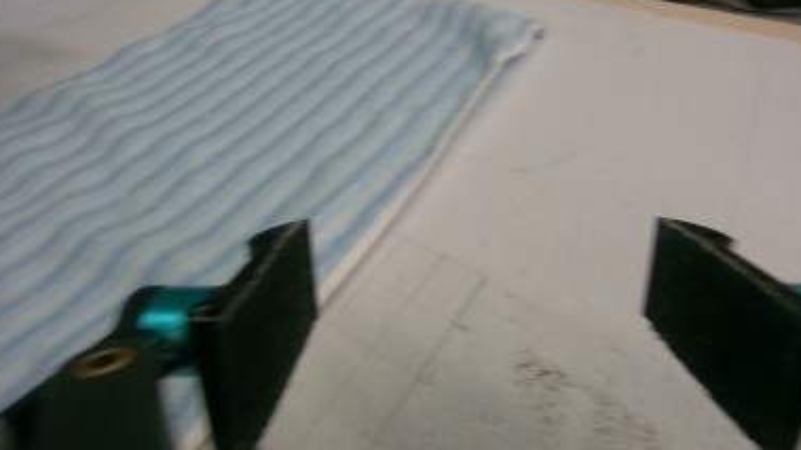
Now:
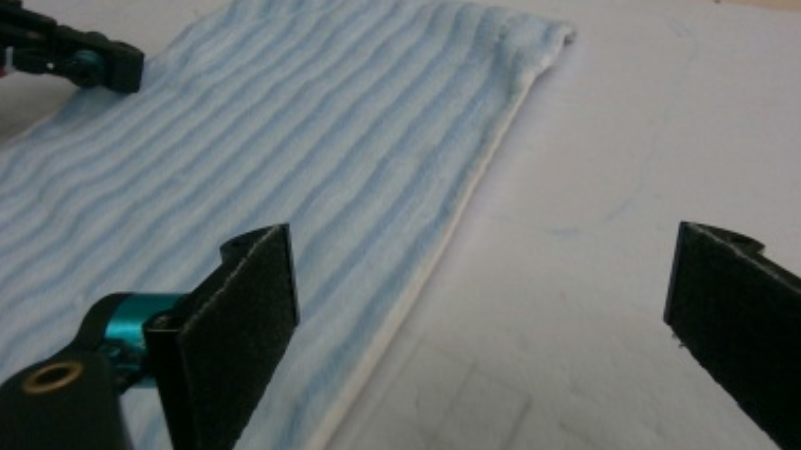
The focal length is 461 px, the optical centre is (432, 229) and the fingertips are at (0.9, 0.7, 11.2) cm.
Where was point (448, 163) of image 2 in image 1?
[433, 117]
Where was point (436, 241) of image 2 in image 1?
[419, 170]
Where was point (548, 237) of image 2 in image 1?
[509, 173]
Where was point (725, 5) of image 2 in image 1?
[669, 19]
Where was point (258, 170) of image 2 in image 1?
[275, 114]
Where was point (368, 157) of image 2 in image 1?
[367, 109]
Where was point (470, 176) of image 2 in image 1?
[450, 125]
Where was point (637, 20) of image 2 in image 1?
[596, 23]
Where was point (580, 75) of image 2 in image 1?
[546, 61]
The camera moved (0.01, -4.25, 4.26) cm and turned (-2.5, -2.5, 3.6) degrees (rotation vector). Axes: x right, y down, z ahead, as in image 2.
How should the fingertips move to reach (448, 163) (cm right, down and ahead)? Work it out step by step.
Match in image 1: (433, 117)
Lens distortion: small
Corrected for the turn = (433, 117) rotated by (2.5, 2.5, -3.6) degrees = (445, 95)
Parallax in y = 95 - 163 = -68 px
Pixels from centre = 95 - 229 = -134 px
Depth = (focal length * move down - pixels from centre * move ahead) / parallax = (461 * (-4.25) - (-134) * 4.26) / (-68) = (-1959.25 - (-570.84)) / (-68) = -1388.41 / (-68) = 20.4 cm
Right of the camera = (x - centre x) * depth / focal length = (448 - 432) * 20.4 / 461 = 0.7 cm
Down from the camera = (y - centre y) * depth / focal length = (163 - 229) * 20.4 / 461 = -2.9 cm
From the fingertips = (right, down, depth) - fingertips = (0.7, -2.9, 20.4) - (0.9, 0.7, 11.2) = (-0.2, -3.6, 9.2) cm
If I closed now, would that point be between the fingertips? no
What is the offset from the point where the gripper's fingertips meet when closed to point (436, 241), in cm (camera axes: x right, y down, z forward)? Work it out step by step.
Match in image 1: (419, 170)
Lens distortion: small
Corrected for the turn = (419, 170) rotated by (2.5, 2.5, -3.6) degrees = (435, 150)
Parallax in y = 150 - 241 = -91 px
Pixels from centre = 150 - 229 = -79 px
Depth = (focal length * move down - pixels from centre * move ahead) / parallax = (461 * (-4.25) - (-79) * 4.26) / (-91) = (-1959.25 - (-336.54)) / (-91) = -1622.71 / (-91) = 17.8 cm
Right of the camera = (x - centre x) * depth / focal length = (436 - 432) * 17.8 / 461 = 0.2 cm
Down from the camera = (y - centre y) * depth / focal length = (241 - 229) * 17.8 / 461 = 0.5 cm
From the fingertips = (right, down, depth) - fingertips = (0.2, 0.5, 17.8) - (0.9, 0.7, 11.2) = (-0.7, -0.2, 6.6) cm
If I closed now, would that point be between the fingertips? no
